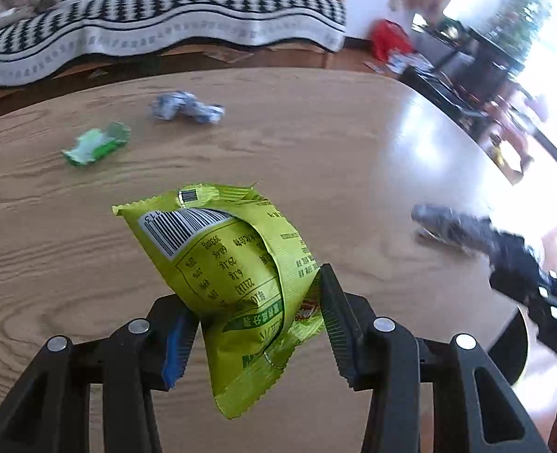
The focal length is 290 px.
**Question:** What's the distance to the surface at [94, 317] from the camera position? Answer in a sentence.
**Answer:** Relative to the camera, the surface at [94, 317] sits at a depth of 0.18 m.

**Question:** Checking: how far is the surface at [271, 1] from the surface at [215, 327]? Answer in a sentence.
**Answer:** The surface at [271, 1] and the surface at [215, 327] are 1.14 m apart.

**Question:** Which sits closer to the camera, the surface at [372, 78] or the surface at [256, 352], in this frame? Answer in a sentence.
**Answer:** Between the surface at [372, 78] and the surface at [256, 352], the lens is nearest to the surface at [256, 352].

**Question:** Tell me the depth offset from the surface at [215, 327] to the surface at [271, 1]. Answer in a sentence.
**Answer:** The additional distance from the camera to the surface at [271, 1], beyond the surface at [215, 327], is 0.74 m.

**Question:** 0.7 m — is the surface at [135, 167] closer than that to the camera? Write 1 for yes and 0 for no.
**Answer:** 1

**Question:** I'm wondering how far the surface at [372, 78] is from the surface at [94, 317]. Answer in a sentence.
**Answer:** A string stretched from the surface at [94, 317] to the surface at [372, 78] would measure 0.63 m.

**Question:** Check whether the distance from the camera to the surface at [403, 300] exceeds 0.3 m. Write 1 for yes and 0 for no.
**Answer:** 0

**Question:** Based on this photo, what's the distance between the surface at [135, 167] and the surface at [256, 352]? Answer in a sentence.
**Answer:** The distance from the surface at [135, 167] to the surface at [256, 352] is 0.26 m.

